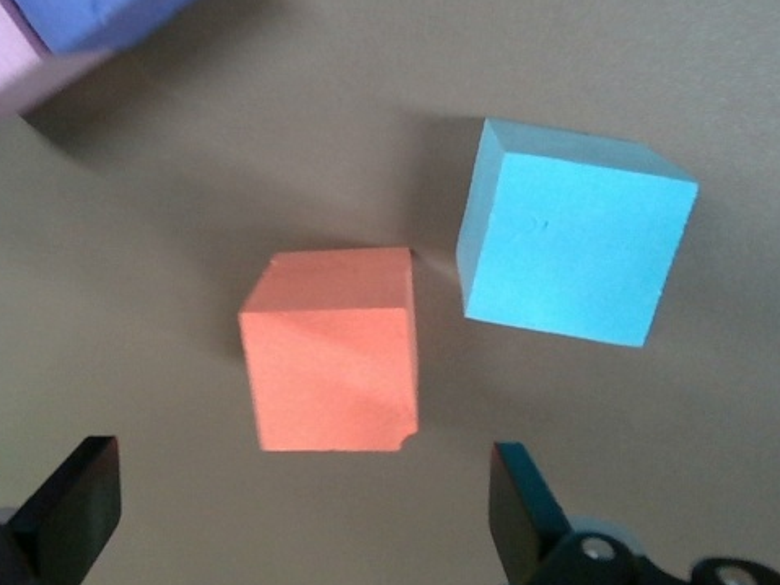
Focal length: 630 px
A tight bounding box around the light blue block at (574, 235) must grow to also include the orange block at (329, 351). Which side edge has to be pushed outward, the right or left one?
left
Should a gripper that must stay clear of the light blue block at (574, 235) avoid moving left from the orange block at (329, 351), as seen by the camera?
no
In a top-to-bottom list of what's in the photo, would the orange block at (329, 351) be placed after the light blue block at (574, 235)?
yes
